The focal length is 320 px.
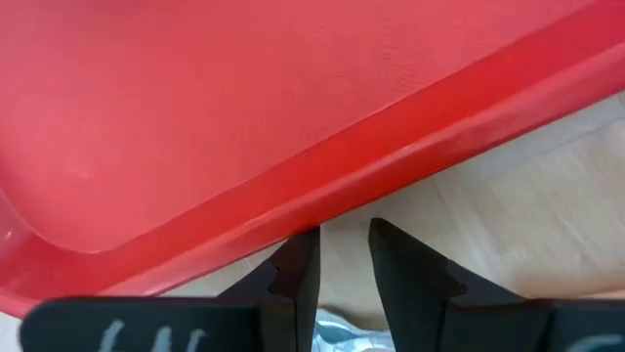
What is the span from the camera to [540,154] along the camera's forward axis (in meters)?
0.087

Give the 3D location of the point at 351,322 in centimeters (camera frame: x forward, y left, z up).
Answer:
(10.9, -1.3, -5.0)

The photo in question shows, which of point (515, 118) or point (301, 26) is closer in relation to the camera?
point (515, 118)

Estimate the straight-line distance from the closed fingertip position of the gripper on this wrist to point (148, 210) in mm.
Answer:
82

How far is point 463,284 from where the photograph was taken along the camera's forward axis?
62 mm

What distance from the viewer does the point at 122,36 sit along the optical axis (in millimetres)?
114

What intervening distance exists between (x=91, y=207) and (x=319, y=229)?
10.6 centimetres

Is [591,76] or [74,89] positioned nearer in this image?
[591,76]

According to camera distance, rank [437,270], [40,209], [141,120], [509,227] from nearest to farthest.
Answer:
1. [437,270]
2. [509,227]
3. [141,120]
4. [40,209]

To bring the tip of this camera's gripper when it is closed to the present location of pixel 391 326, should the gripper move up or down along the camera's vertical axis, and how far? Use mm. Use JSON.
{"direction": "down", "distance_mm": 22}

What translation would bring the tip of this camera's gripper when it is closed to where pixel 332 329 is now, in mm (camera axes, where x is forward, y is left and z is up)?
(1, 4, -35)

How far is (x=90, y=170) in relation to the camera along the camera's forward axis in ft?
0.430

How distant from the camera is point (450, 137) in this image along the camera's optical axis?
81mm

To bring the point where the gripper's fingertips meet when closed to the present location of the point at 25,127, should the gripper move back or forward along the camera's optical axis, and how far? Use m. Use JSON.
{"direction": "forward", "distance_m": 0.024}

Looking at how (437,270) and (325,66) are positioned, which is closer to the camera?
(437,270)

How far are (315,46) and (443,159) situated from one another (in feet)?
0.174

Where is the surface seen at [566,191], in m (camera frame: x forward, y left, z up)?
(0.087, -0.070, -0.004)

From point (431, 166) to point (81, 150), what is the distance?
0.447 feet

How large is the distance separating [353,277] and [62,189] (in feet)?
0.428

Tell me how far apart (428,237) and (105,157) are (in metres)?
0.127

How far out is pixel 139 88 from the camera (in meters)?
0.118

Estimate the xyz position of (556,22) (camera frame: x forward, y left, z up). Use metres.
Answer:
(0.086, -0.067, 0.043)

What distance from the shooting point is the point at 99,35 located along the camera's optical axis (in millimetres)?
116

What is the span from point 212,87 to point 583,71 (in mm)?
107

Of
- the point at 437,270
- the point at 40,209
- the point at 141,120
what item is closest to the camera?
the point at 437,270

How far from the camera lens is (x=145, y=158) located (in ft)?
0.407

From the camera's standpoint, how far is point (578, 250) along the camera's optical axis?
0.088 metres
